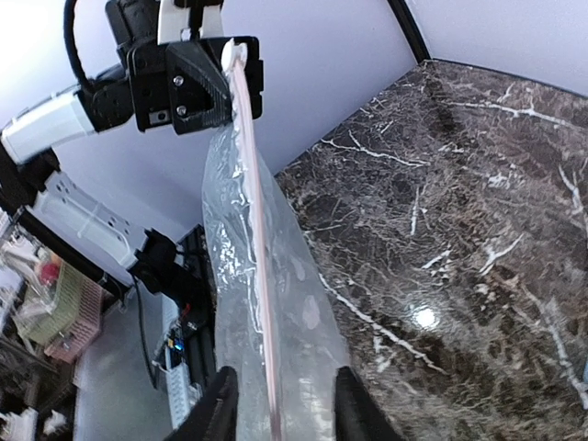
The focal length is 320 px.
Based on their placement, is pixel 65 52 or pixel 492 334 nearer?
pixel 492 334

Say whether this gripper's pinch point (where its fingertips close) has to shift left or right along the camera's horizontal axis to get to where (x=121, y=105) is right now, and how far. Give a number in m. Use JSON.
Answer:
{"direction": "left", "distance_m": 0.165}

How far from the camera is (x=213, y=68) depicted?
0.162 meters

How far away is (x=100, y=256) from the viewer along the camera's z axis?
707mm

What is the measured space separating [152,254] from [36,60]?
0.480m

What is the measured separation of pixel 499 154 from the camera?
372 millimetres

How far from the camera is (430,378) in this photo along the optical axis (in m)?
0.264

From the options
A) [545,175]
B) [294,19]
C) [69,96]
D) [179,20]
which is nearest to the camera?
[179,20]

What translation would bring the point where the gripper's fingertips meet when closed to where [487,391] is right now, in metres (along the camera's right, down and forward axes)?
(0.187, 0.106, 0.127)

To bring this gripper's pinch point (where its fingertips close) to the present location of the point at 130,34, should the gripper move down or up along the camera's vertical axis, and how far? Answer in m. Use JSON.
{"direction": "up", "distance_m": 0.229}

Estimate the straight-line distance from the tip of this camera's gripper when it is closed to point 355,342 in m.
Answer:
0.275

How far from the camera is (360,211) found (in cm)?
47.1

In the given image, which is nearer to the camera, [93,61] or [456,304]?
[456,304]

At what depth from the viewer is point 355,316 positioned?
36.3cm

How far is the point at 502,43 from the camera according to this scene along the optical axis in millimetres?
441

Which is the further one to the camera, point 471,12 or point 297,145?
point 297,145

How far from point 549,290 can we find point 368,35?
2.146 ft

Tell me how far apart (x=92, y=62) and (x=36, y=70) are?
12.9 centimetres

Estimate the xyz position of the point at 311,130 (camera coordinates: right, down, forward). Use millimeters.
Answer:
(62, -212, 710)

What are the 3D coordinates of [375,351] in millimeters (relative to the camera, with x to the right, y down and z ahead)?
(99, 144, 318)

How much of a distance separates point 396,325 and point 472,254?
0.396 feet

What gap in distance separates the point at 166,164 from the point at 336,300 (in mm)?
478

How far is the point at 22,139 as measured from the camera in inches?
11.85

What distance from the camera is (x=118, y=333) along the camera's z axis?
2.162 feet

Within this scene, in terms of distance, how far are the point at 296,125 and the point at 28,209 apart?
676 mm

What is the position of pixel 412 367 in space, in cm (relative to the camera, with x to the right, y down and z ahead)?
(13.0, 15.1, 28.2)

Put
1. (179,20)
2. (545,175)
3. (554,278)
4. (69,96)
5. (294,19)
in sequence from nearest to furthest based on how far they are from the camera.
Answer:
1. (179,20)
2. (554,278)
3. (69,96)
4. (545,175)
5. (294,19)
